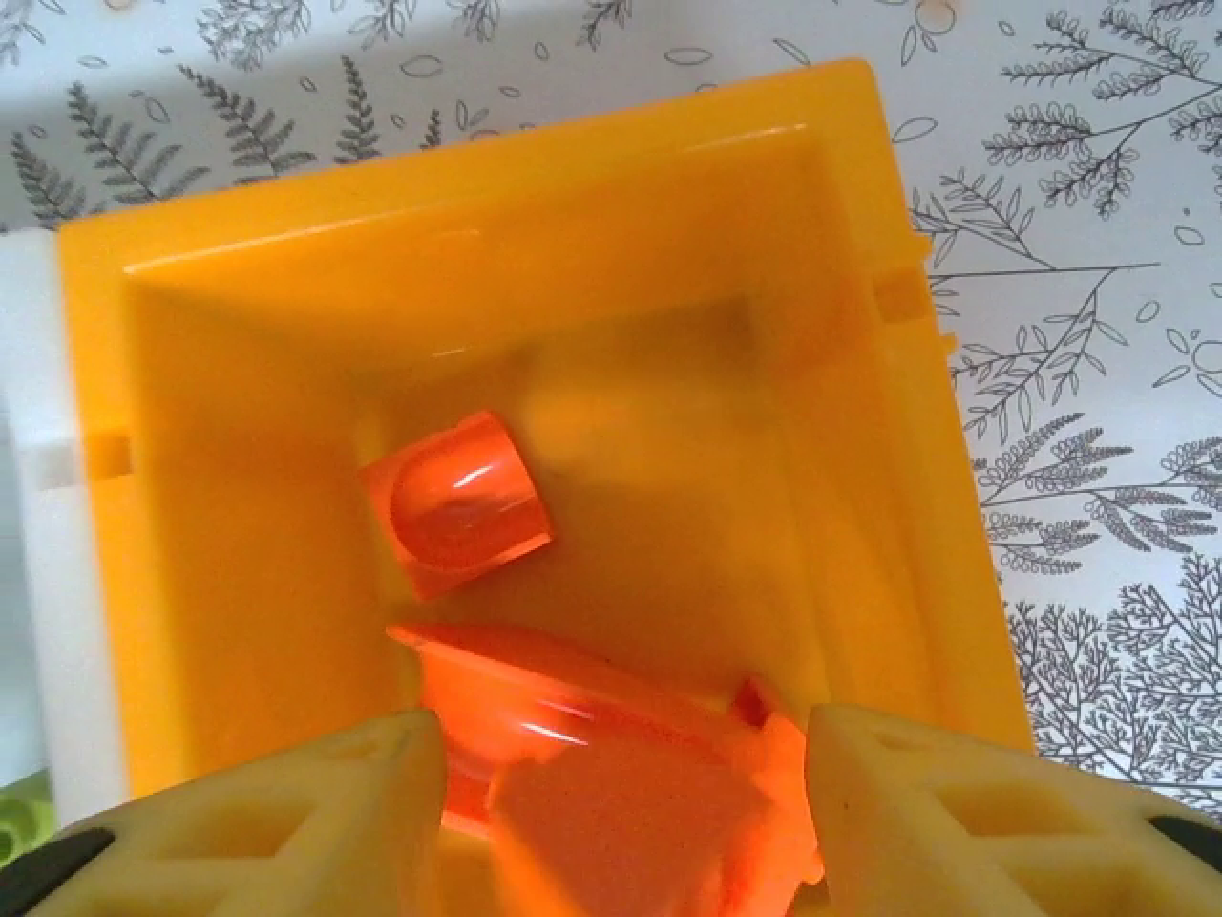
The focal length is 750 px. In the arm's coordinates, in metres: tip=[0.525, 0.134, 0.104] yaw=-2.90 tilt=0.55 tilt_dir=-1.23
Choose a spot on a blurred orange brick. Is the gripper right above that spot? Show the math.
Blurred orange brick: pixel (631, 803)
Going straight down, the gripper lands at: (636, 683)
Error right in the image ≈ -0.001 m
Error up in the image ≈ -0.015 m
Image right, in the arm's axes = (cos(yaw), sin(yaw)) = (cos(-2.90), sin(-2.90)) = (-0.971, -0.239)
Image up, in the arm's axes = (-sin(yaw), cos(yaw)) = (0.239, -0.971)
Move = error right × image right + error up × image up = -0.001 × (-0.971, -0.239) + (-0.015) × (0.239, -0.971) = (-0.003, 0.015) m
Goal = tip + move = (0.525, 0.134) + (-0.003, 0.015) = (0.522, 0.149) m
Distance to move = √((-0.003)² + 0.015²) = 0.015 m
Lined up (within 0.02 m)? 0.015 < 0.02, so yes
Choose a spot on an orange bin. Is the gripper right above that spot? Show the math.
Orange bin: pixel (191, 480)
Going straight down, the gripper lands at: (636, 683)
Error right in the image ≈ -0.065 m
Error up in the image ≈ 0.034 m
Image right, in the arm's axes = (cos(yaw), sin(yaw)) = (cos(-2.90), sin(-2.90)) = (-0.971, -0.239)
Image up, in the arm's axes = (-sin(yaw), cos(yaw)) = (0.239, -0.971)
Move = error right × image right + error up × image up = -0.065 × (-0.971, -0.239) + 0.034 × (0.239, -0.971) = (0.071, -0.017) m
Goal = tip + move = (0.525, 0.134) + (0.071, -0.017) = (0.596, 0.117) m
Distance to move = √(0.071² + (-0.017)²) = 0.073 m
Lined up (within 0.02 m)? 0.073 ≥ 0.02, so no
